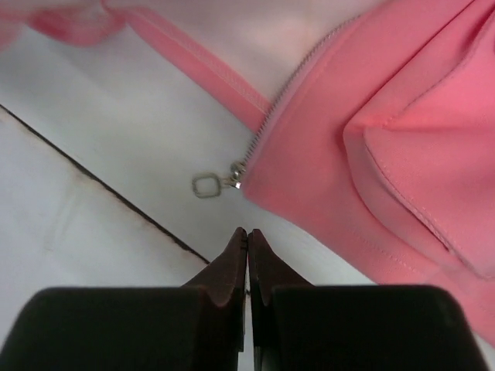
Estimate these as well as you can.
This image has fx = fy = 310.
Determine whether the gripper is lined up with the snap flap pocket @ x=437, y=171 to a tolerance of 0.05 metres.
No
How far are you from the zipper teeth? Measure from the fingertips. Use metres. Leave out the unit.
0.072
How far forward of the tool tip is the snap flap pocket @ x=437, y=171, along the tool axis, in metres? Leave out the unit.
0.023
